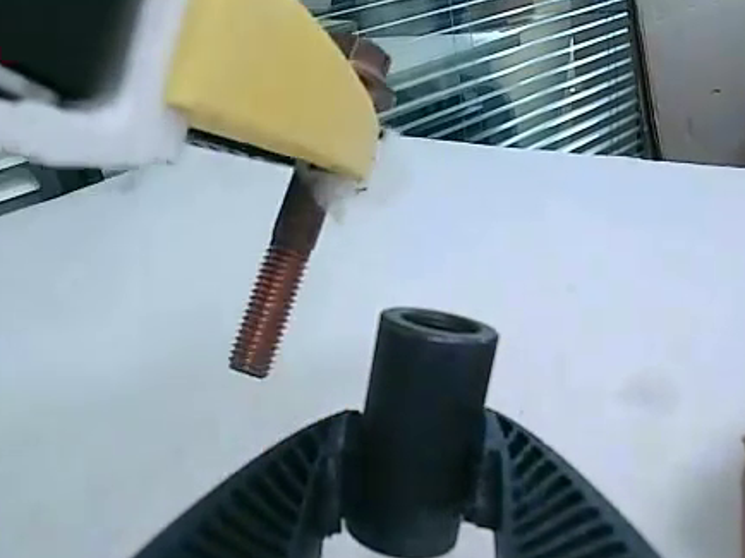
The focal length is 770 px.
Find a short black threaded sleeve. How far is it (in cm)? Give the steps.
Position in the image: (424, 412)
Endpoints: (391, 557), (444, 314)
Apparent size = sqrt((444 - 391)^2 + (557 - 314)^2) = 249 px
True size ≈ 3.9 cm
Depth = focal length * true size / apparent size = 770 * 3.9 / 249 = 12.1 cm
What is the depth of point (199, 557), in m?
0.092
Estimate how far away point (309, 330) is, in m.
0.334
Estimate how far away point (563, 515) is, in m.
0.101
